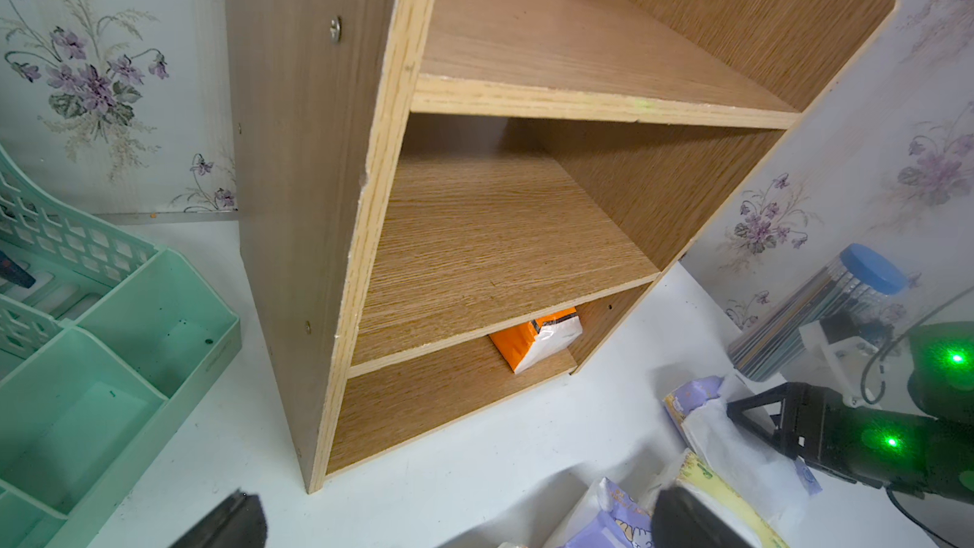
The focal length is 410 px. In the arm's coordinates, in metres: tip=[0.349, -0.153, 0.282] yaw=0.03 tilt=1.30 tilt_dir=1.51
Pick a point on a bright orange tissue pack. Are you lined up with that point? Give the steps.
Bright orange tissue pack: at (536, 337)
Going straight down, the gripper lands: below the picture
Error right in the picture ≈ 0.142 m
Error up in the picture ≈ 0.226 m
Picture right, in the arm's axes = (cos(yaw), sin(yaw)) = (cos(0.03), sin(0.03)) = (1.000, 0.030)
Picture up, in the arm's axes = (-sin(yaw), cos(yaw)) = (-0.030, 1.000)
Move = error right × picture right + error up × picture up = 0.142 × (1.000, 0.030) + 0.226 × (-0.030, 1.000) = (0.135, 0.230) m
Goal = tip + move = (0.349, -0.153) + (0.135, 0.230) = (0.484, 0.077) m
Length of the move = √(0.135² + 0.230²) = 0.267 m
Lined up (within 0.02 m)? 0.267 ≥ 0.02, so no
